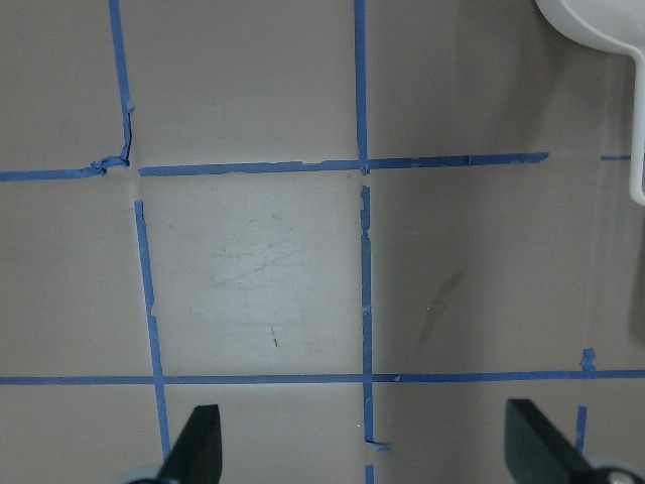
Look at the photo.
Input: Say the depth of the point at (217, 179).
Output: About 486 millimeters.
Input: More than 300 millimeters between the camera and the point at (542, 29)? Answer yes or no.
Output: Yes.
Input: Which lies at a shorter distance from the camera: the point at (233, 427) or the point at (163, 19)?
Output: The point at (163, 19).
Input: Camera distance of the point at (220, 148)?
Output: About 479 millimeters.
Input: Estimate the camera's range to the point at (3, 200).
Output: About 501 millimeters.
Input: So how far is the point at (233, 427) from the point at (595, 287)?
Output: About 430 millimeters.
Input: what is distance of the point at (595, 287) to the camera
Output: About 492 millimeters.
